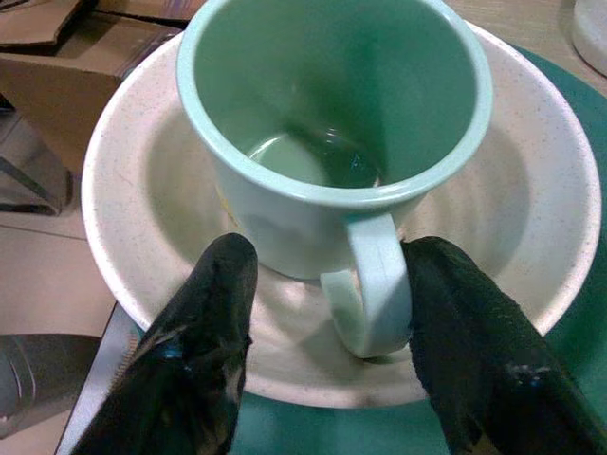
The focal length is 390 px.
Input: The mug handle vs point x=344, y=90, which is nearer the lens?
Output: The mug handle is nearer the lens.
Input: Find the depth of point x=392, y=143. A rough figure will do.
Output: Roughly 15 centimeters from the viewpoint.
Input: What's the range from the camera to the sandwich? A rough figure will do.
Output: I can't answer that: there isn't a sandwich in the photo.
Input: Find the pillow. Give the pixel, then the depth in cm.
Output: I can't see the pillow here.
